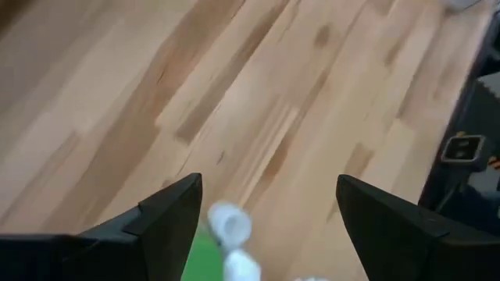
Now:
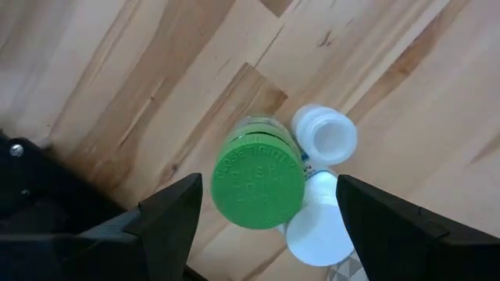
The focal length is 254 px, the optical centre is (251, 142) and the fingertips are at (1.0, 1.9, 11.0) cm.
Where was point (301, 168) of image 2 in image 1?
[219, 252]
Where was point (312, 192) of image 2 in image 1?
[228, 268]
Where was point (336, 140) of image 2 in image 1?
[239, 227]
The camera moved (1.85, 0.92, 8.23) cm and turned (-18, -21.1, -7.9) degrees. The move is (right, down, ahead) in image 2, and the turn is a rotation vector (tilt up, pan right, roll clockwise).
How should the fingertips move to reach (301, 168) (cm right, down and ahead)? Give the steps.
Match in image 1: (219, 252)
Lens distortion: small
Without the rotation = (219, 252) rotated by (18, 21.1, 7.9) degrees = (304, 168)
Parallax in x = 304 − 301 = 3 px, too small to triangulate
Depth by eye ≈ 12.5 cm
Right of the camera = (x − centre x) × depth ÷ focal length = (301 − 251) × 12.5 ÷ 254 = 2.5 cm
Down from the camera = (y − centre y) × depth ÷ focal length = (168 − 142) × 12.5 ÷ 254 = 1.3 cm
From the fingertips = (right, down, depth) − fingertips = (2.5, 1.3, 12.5) − (1.0, 1.9, 11.0) = (1.5, -0.6, 1.5) cm
Is that point where the fingertips would close? no
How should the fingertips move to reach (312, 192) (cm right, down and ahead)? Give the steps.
Match in image 1: (228, 268)
Lens distortion: small
Without the rotation = (228, 268) rotated by (18, 21.1, 7.9) degrees = (311, 183)
Parallax in y = 183 − 192 = -9 px, too small to triangulate
Depth by eye ≈ 15.8 cm
Right of the camera = (x − centre x) × depth ÷ focal length = (312 − 251) × 15.8 ÷ 254 = 3.8 cm
Down from the camera = (y − centre y) × depth ÷ focal length = (192 − 142) × 15.8 ÷ 254 = 3.1 cm
From the fingertips = (right, down, depth) − fingertips = (3.8, 3.1, 15.8) − (1.0, 1.9, 11.0) = (2.8, 1.2, 4.8) cm
Is that point where the fingertips would close? no
